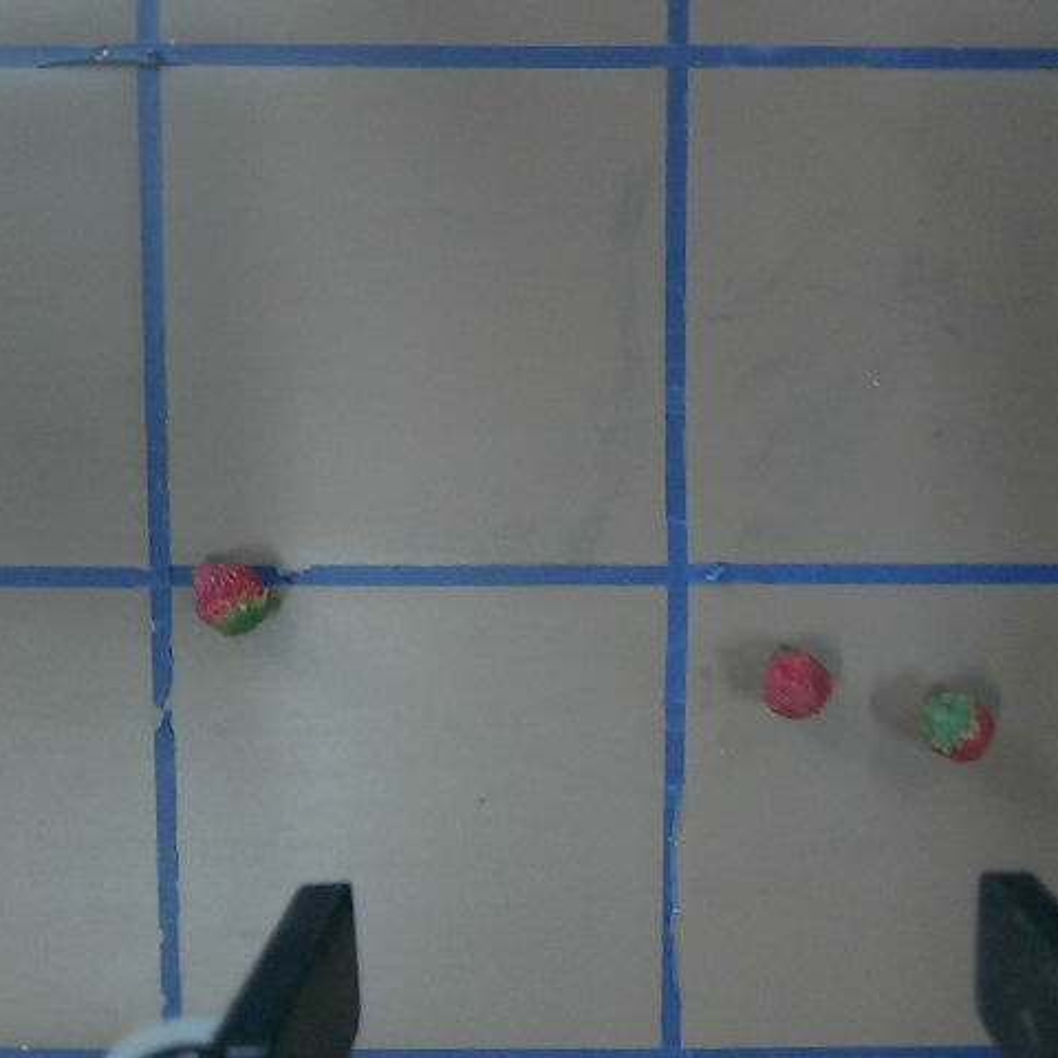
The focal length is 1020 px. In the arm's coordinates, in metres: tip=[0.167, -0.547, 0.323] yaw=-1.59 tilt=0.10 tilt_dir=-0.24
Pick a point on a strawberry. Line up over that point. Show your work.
Strawberry: pixel (230, 594)
Where the gripper would land: (602, 647)
Gap right in the picture ~ -0.166 m
Gap up in the picture ~ 0.031 m
Picture right, in the arm's axes = (cos(yaw), sin(yaw)) = (cos(-1.59), sin(-1.59)) = (-0.019, -1.000)
Picture up, in the arm's axes = (-sin(yaw), cos(yaw)) = (1.000, -0.019)
Move = gap right * picture right + gap up * picture up = -0.166 * (-0.019, -1.000) + 0.031 * (1.000, -0.019) = (0.034, 0.165) m
Goal = tip + move = (0.167, -0.547) + (0.034, 0.165) = (0.201, -0.382) m
Distance to move = sqrt(0.034**2 + 0.165**2) = 0.168 m
Lined up before the move (within 0.02 m)? 0.168 >= 0.02, so no
